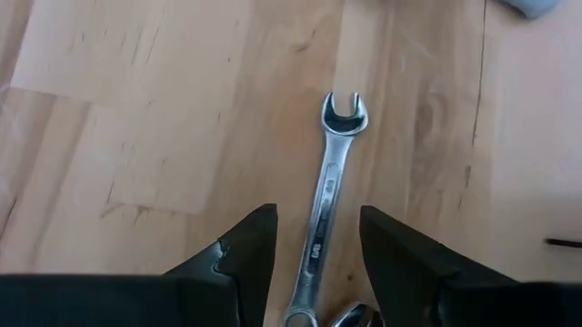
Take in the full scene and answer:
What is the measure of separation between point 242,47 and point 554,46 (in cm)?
17.0

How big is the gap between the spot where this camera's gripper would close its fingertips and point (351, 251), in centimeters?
3.3

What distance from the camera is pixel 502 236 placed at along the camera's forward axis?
0.144m

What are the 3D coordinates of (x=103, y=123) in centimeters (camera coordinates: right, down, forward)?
(-7.9, -1.7, 12.1)

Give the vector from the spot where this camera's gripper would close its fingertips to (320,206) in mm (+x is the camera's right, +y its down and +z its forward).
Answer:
(2, 0, 22)

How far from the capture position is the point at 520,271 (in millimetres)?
143

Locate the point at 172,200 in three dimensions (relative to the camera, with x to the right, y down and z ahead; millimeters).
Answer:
(-50, 15, 122)

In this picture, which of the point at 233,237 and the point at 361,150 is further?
the point at 361,150

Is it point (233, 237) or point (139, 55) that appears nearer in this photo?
point (233, 237)

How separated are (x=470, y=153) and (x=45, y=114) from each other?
0.192 m

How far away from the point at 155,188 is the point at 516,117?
18.0 cm

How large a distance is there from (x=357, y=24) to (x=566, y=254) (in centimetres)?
15.7

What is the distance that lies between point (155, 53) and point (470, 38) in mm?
156

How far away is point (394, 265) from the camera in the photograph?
78 mm

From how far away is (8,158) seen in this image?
114mm

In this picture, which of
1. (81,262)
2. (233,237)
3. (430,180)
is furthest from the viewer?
(430,180)

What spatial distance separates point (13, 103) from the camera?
0.117 m

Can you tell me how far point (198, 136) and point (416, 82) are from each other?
107 millimetres

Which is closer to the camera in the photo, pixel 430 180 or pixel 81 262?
pixel 81 262

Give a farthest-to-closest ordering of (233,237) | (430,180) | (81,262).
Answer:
(430,180) > (81,262) > (233,237)

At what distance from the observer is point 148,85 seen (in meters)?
0.126

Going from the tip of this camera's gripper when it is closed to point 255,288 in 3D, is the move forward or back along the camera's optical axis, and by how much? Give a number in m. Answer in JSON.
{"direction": "back", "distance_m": 0.036}

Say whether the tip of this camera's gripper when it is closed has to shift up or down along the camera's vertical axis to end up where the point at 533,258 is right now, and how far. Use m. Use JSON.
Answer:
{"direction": "down", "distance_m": 0.028}

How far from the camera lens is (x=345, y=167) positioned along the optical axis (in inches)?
5.32

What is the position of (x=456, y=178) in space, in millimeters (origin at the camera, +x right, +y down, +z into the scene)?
(80, 7, 143)

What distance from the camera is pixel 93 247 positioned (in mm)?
115

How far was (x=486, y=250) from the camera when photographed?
0.465ft
